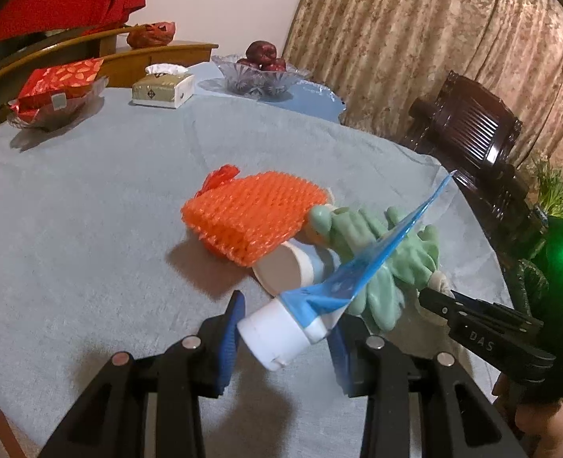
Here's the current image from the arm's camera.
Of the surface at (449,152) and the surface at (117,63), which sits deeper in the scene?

the surface at (449,152)

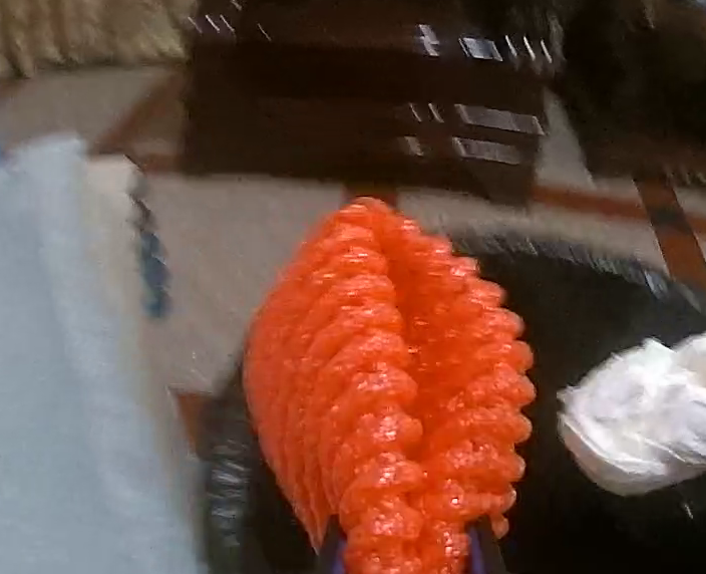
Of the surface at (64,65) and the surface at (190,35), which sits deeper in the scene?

the surface at (64,65)

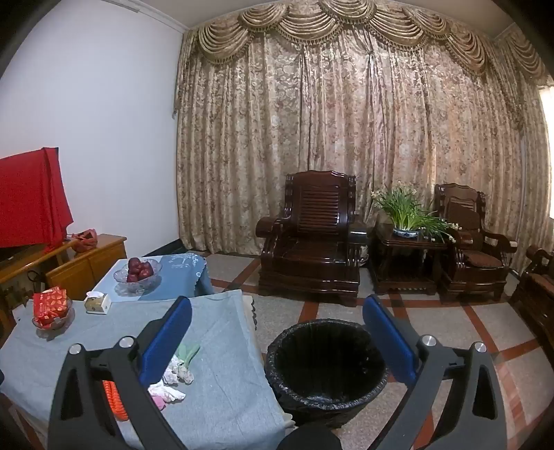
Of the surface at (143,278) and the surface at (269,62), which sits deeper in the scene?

the surface at (269,62)

